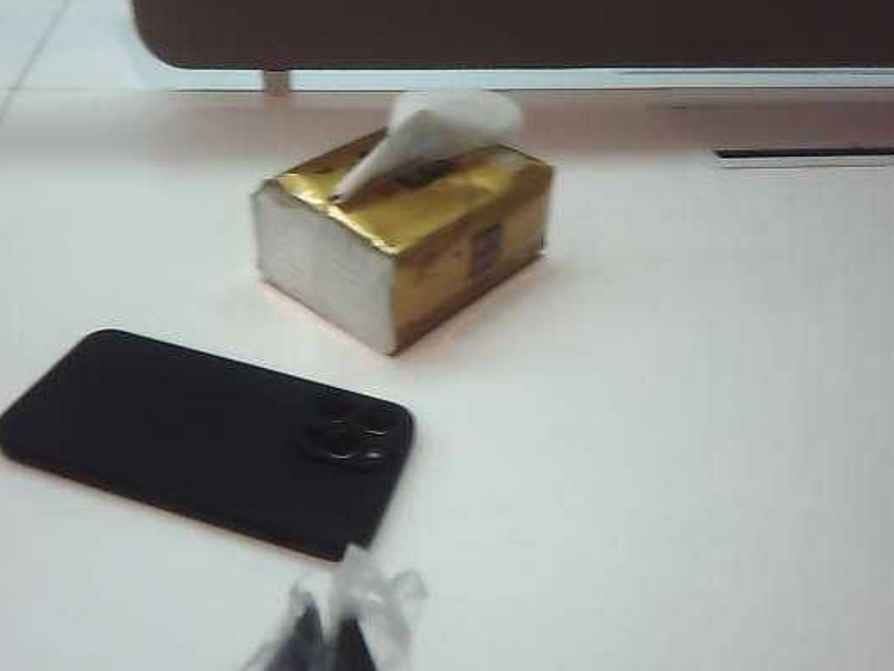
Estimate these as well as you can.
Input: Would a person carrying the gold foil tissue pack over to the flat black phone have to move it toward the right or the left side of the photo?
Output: Left.
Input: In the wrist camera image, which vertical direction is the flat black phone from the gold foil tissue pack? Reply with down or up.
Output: Down.
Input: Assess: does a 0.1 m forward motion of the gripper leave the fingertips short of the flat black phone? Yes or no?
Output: Yes.
